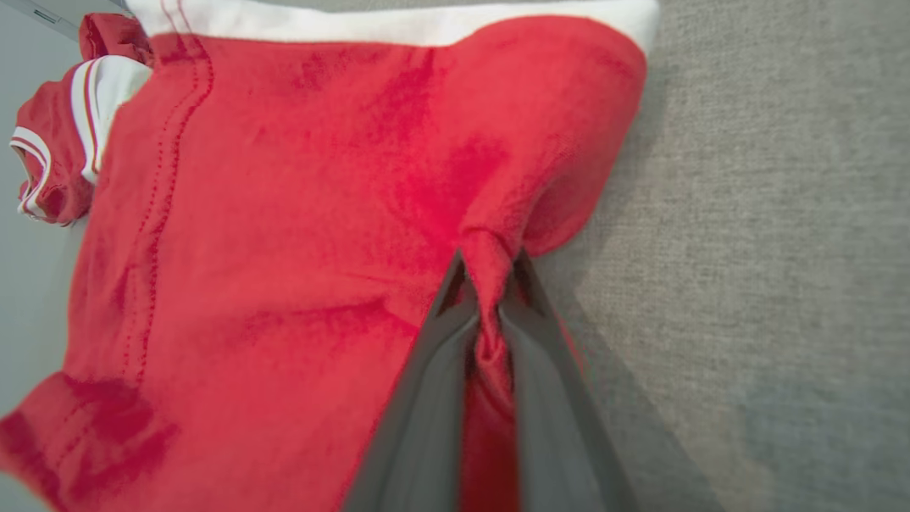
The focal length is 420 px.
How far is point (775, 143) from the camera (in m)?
0.09
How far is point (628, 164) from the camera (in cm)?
10.6
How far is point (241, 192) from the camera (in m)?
0.14
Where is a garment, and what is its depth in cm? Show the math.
Pixel: (65, 118)
Opposite edges: (28, 215), (99, 58)
Apparent span = √((99 - 28)² + (215 - 58)²) = 172 px
Actual span ≈ 13.7 cm
Distance = focal length · actual span / apparent span = 420 · 13.7 / 172 = 33.5 cm
